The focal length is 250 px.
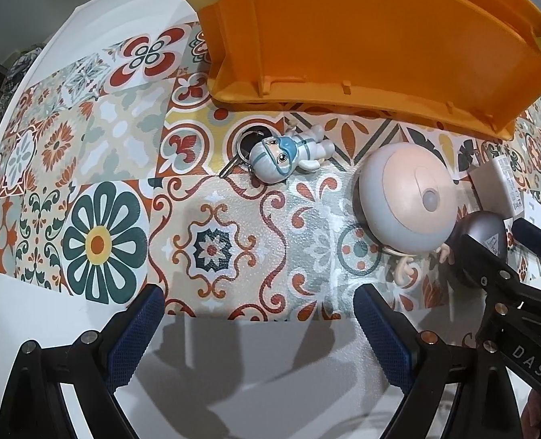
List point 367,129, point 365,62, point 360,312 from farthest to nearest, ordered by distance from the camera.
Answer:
point 367,129, point 365,62, point 360,312

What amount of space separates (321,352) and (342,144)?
0.138m

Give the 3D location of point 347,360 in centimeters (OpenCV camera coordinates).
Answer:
(4.9, 8.8, 13.2)

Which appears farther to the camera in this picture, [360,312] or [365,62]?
[365,62]

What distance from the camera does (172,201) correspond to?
157mm

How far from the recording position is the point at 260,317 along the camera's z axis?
0.140m

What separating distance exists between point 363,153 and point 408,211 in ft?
0.193

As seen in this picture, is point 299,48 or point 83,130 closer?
point 299,48

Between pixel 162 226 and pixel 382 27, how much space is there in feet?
0.599

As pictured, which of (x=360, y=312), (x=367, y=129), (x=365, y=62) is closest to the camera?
(x=360, y=312)

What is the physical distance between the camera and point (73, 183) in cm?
16.4

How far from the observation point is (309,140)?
14.2cm

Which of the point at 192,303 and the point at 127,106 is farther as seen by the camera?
the point at 127,106

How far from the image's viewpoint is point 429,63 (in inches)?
4.48

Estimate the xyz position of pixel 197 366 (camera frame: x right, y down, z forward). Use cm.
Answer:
(-4.6, 9.5, 13.3)

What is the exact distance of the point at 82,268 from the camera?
0.486 feet

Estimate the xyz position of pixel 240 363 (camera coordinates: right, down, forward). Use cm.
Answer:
(-1.7, 8.9, 13.4)

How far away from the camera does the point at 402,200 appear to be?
12.1 centimetres

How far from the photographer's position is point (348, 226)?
15.0 cm

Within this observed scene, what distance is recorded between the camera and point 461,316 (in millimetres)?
132

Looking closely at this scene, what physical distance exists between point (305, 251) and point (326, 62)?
122 millimetres

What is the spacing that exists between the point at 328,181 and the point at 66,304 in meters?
0.224

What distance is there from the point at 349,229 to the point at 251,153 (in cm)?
7.5
